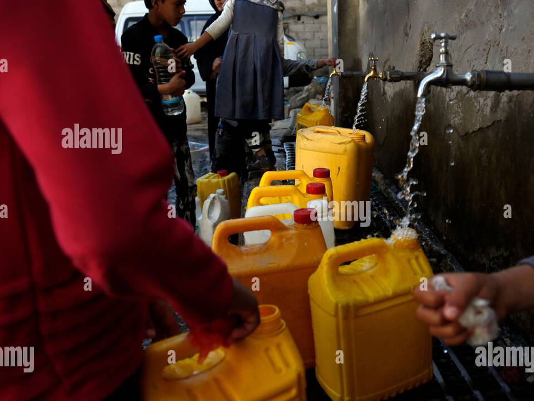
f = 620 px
sensor-to-white plastic jerrycan located at column 212, row 214 distance (m) = 2.17
deeper object, the spot at column 169, row 350 vs the plastic water bottle = plastic water bottle
3D distance between the spot at column 218, row 376 and the white plastic jerrycan located at column 212, row 214 (m) = 1.13
depth offset the spot at column 285, row 247 relative to the spot at column 218, row 376 (m) = 0.49
the spot at column 262, row 378 range from camera (m) = 1.14
